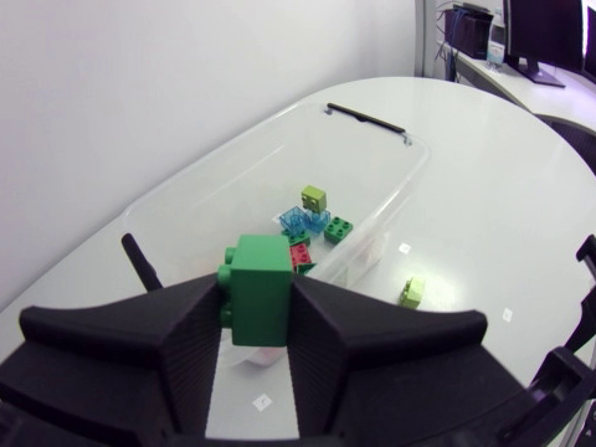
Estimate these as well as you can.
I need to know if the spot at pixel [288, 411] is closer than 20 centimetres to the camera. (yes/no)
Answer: no
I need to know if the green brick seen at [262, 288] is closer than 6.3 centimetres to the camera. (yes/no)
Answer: no
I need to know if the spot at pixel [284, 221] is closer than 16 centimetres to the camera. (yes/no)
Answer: no
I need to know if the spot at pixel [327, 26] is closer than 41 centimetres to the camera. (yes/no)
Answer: no
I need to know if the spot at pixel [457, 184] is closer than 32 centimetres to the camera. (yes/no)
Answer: no
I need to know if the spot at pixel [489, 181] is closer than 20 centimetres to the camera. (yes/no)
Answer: no
